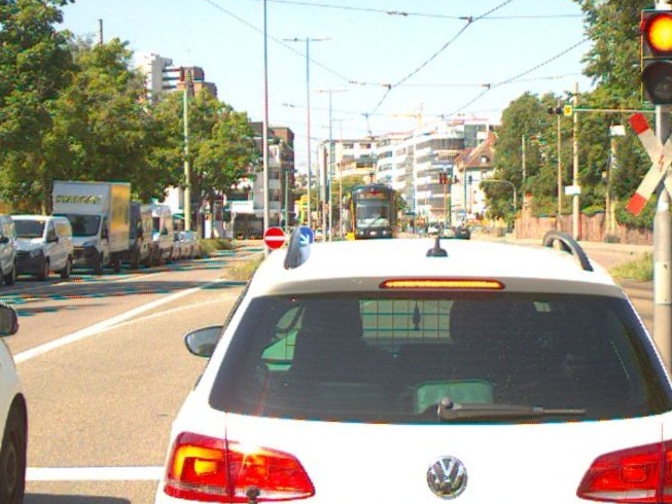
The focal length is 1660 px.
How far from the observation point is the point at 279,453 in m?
4.90

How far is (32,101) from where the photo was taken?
176ft

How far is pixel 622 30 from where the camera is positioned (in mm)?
61373

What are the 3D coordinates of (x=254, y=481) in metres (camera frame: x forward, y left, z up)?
(4.56, 0.22, -0.60)

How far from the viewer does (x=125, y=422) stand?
507 inches

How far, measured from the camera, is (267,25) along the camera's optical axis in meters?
49.0

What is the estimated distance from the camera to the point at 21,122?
178 ft

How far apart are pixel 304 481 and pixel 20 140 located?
171 ft

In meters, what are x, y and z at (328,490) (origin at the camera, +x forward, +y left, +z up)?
(4.68, 0.02, -0.64)

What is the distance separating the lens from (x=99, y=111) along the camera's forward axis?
6625 cm

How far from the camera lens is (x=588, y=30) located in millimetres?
60648

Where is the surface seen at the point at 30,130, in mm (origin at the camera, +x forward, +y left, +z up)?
(56522, 10285, 3937)

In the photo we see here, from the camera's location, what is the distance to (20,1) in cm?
5617
